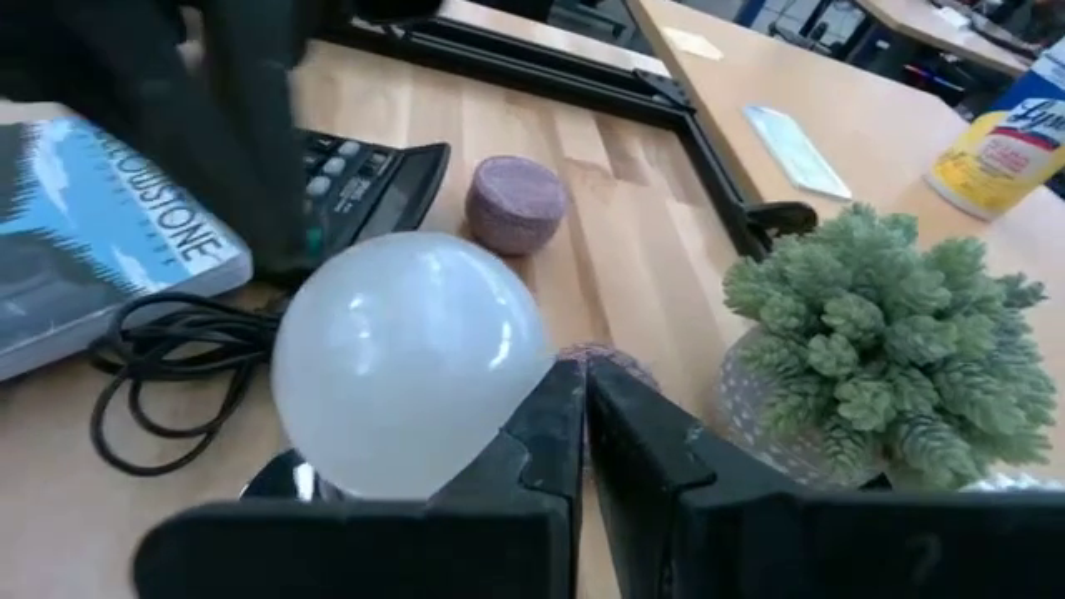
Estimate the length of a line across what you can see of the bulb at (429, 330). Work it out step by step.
Physical span ≈ 5.8 cm
Edge pixels: (303, 456), (499, 261)
Apparent span = √((499 - 303)² + (456 - 261)²) = 276 px
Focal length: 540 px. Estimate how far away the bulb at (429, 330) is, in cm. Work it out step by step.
Depth = focal length · physical span / apparent span = 540 · 5.8 / 276 = 11.3 cm
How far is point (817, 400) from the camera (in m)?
0.23
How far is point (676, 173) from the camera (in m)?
0.50
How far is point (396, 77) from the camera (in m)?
0.46
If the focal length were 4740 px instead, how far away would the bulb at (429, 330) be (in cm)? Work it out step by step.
Depth = focal length · physical span / apparent span = 4740 · 5.8 / 276 = 99.6 cm
